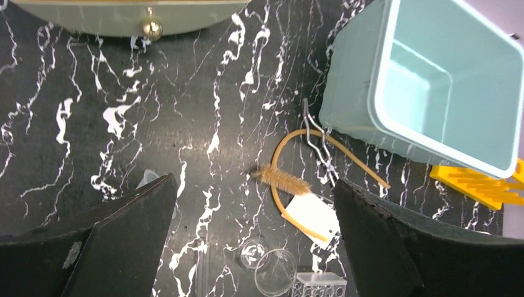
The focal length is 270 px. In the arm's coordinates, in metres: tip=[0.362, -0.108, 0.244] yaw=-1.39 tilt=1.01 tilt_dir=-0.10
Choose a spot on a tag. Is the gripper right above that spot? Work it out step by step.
Tag: at (312, 216)
Spot straight below the gripper: (188, 176)
Gap right in the image ≈ 0.191 m
Gap up in the image ≈ -0.064 m
Image right, in the arm's axes = (cos(yaw), sin(yaw)) = (cos(-1.39), sin(-1.39)) = (0.180, -0.984)
Image up, in the arm's axes = (-sin(yaw), cos(yaw)) = (0.984, 0.180)
Move = gap right × image right + gap up × image up = 0.191 × (0.180, -0.984) + (-0.064) × (0.984, 0.180) = (-0.029, -0.199) m
New position = tip + move = (0.362, -0.108) + (-0.029, -0.199) = (0.333, -0.307) m
Length of the move = √((-0.029)² + (-0.199)²) = 0.201 m
Lined up (within 0.02 m)? 0.201 ≥ 0.02, so no
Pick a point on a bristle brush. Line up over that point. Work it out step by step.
Bristle brush: at (286, 179)
Spot straight below the gripper: (188, 176)
Gap right in the image ≈ 0.134 m
Gap up in the image ≈ -0.005 m
Image right, in the arm's axes = (cos(yaw), sin(yaw)) = (cos(-1.39), sin(-1.39)) = (0.180, -0.984)
Image up, in the arm's axes = (-sin(yaw), cos(yaw)) = (0.984, 0.180)
Move = gap right × image right + gap up × image up = 0.134 × (0.180, -0.984) + (-0.005) × (0.984, 0.180) = (0.019, -0.133) m
New position = tip + move = (0.362, -0.108) + (0.019, -0.133) = (0.381, -0.241) m
Length of the move = √(0.019² + (-0.133)²) = 0.134 m
Lined up to begin with (within 0.02 m)? 0.134 ≥ 0.02, so no
